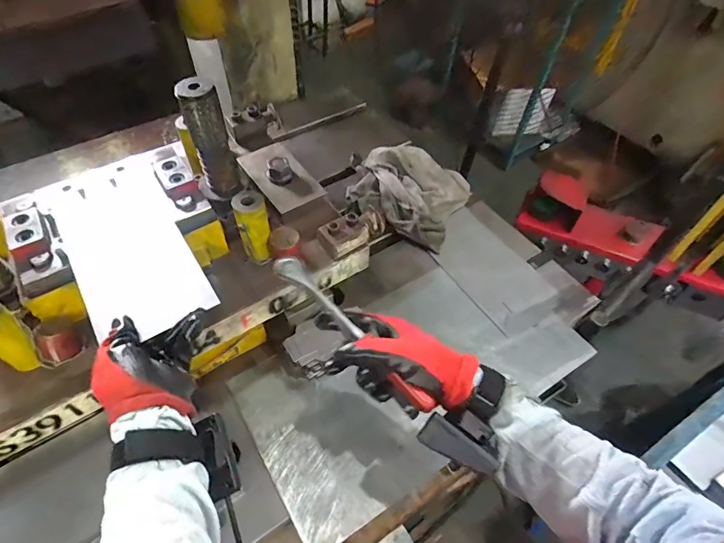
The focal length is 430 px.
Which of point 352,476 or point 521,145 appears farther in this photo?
point 521,145

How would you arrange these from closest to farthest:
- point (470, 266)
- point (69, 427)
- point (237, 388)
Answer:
point (69, 427), point (237, 388), point (470, 266)

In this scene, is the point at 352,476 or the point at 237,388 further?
the point at 237,388

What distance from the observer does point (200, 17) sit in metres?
0.354

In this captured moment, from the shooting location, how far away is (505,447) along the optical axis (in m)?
0.386

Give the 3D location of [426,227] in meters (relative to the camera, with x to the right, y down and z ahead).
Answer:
(0.118, -0.082, 0.798)

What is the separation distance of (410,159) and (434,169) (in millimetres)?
52

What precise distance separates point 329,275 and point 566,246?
0.890 m

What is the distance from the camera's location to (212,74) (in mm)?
1046

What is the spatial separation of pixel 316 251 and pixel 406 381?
10.74 inches

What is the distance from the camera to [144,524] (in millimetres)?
297

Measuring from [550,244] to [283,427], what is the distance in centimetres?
98.3

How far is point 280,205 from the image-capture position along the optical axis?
2.071 ft

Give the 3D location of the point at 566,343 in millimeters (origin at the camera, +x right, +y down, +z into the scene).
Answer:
(323, 114, 699)

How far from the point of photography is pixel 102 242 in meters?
0.504

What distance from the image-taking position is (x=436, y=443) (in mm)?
396

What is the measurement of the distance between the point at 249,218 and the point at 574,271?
1.115 metres

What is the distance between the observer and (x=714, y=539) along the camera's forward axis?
0.981 feet

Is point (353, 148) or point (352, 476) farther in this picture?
point (353, 148)

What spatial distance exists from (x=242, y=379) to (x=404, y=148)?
546 mm

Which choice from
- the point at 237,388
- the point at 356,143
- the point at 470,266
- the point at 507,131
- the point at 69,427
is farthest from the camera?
the point at 507,131

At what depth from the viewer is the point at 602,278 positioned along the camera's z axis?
1.299 meters

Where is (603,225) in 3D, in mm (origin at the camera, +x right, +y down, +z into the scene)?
(630, -120, 1153)
